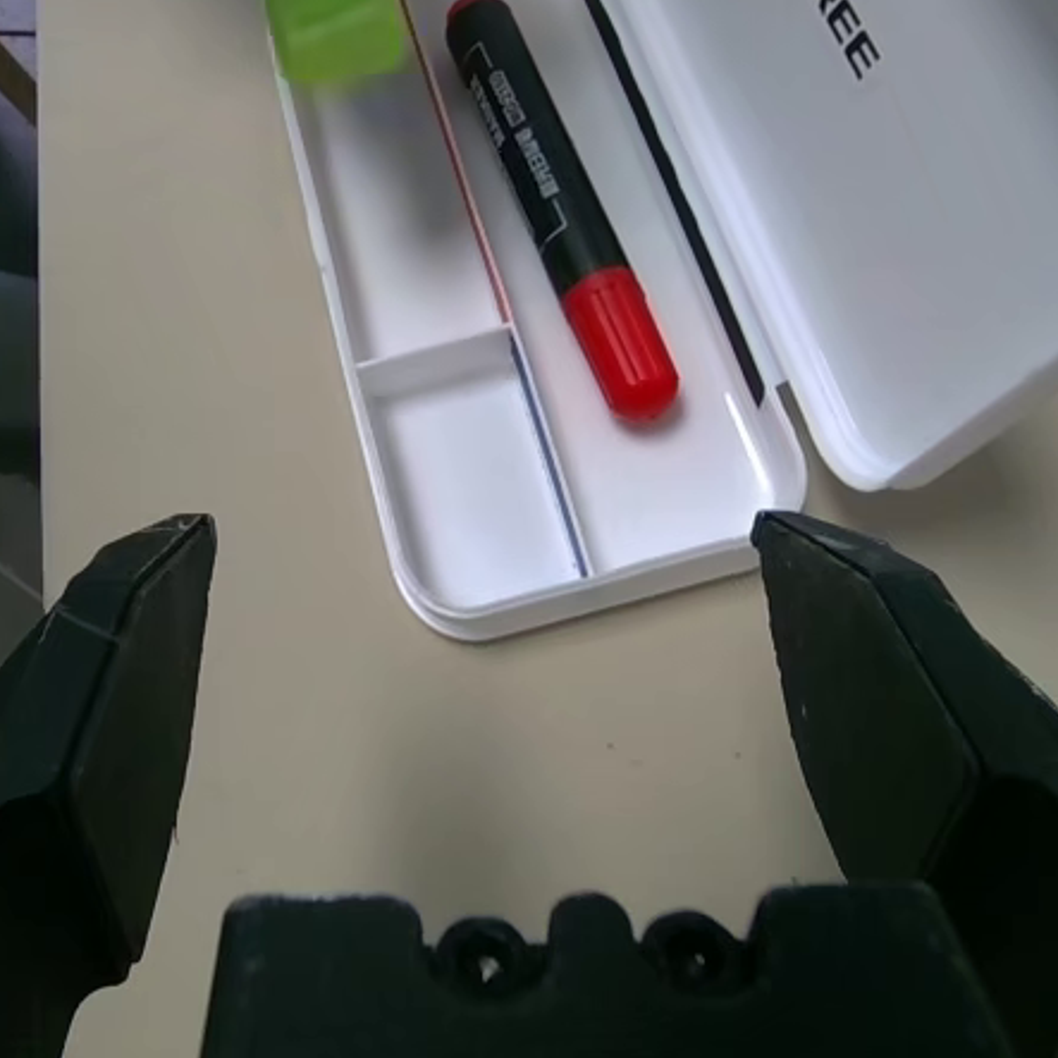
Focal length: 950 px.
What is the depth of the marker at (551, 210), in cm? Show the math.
True size ~ 1.6 cm
Edge pixels: (529, 221), (594, 191)
Size in pixels = sqrt((594 - 529)**2 + (221 - 191)**2) = 72 px
Distance from the camera = focal length * true size / size in pixels = 950 * 1.6 / 72 = 21.1 cm
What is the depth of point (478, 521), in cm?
20.1
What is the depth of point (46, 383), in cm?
23.2
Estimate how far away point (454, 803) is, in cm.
18.4
